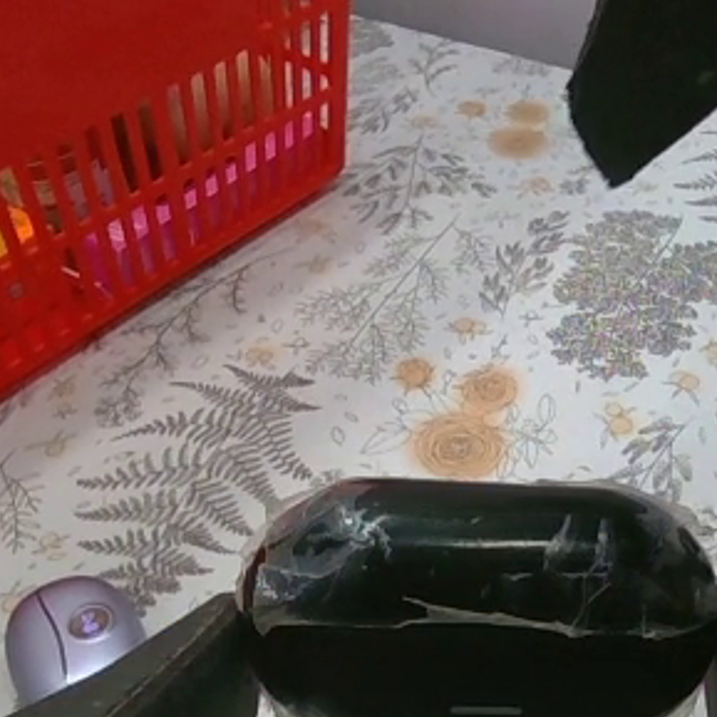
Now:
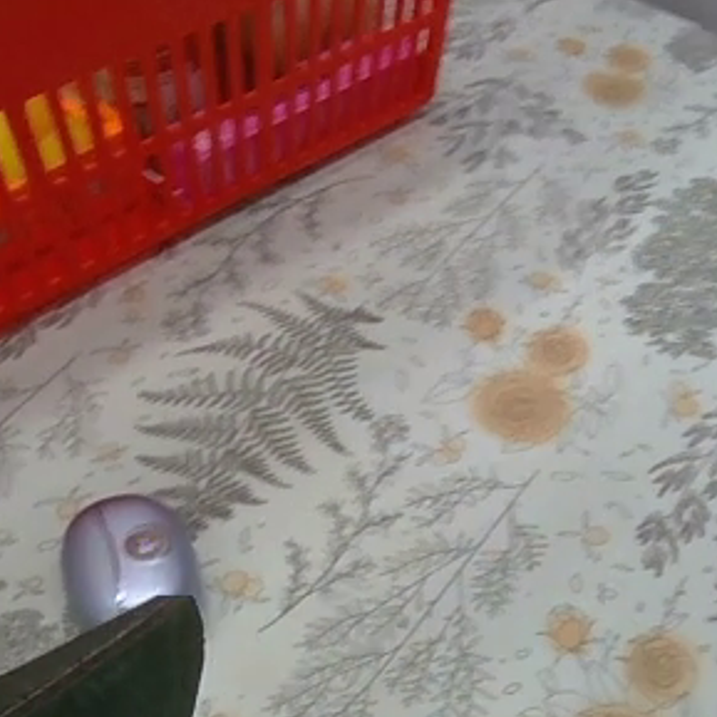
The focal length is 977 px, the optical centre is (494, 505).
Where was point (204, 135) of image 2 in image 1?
[117, 226]
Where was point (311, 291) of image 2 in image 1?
[240, 363]
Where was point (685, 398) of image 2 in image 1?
[621, 417]
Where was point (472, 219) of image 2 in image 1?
[393, 277]
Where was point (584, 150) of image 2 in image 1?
[495, 200]
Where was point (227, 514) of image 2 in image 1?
[174, 587]
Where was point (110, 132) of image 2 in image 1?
[23, 236]
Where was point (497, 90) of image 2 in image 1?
[406, 156]
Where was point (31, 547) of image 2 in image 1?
out of view
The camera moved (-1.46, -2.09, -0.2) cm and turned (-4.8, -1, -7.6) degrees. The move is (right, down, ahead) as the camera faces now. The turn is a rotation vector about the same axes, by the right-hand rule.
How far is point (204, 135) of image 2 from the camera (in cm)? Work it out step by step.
In image 1: (117, 226)
Lens distortion: small
Corrected for the turn = (117, 226) rotated by (4.8, 1, 7.6) degrees = (172, 89)
Parallax in y = 89 - 135 = -46 px
Pixels from centre = 89 - 505 = -416 px
Depth = (focal length · move down - pixels from centre · move ahead) / parallax = (977 · (-2.09) - (-416) · (-0.2)) / (-46) = (-2041.93 - 83.2) / (-46) = -2125.13 / (-46) = 46.2 cm
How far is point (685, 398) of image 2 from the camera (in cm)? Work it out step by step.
In image 1: (621, 417)
Lens distortion: small
Corrected for the turn = (621, 417) rotated by (4.8, 1, 7.6) degrees = (656, 353)
Parallax in y = 353 - 398 = -45 px
Pixels from centre = 353 - 505 = -152 px
Depth = (focal length · move down - pixels from centre · move ahead) / parallax = (977 · (-2.09) - (-152) · (-0.2)) / (-45) = (-2041.93 - 30.4) / (-45) = -2072.33 / (-45) = 46.1 cm
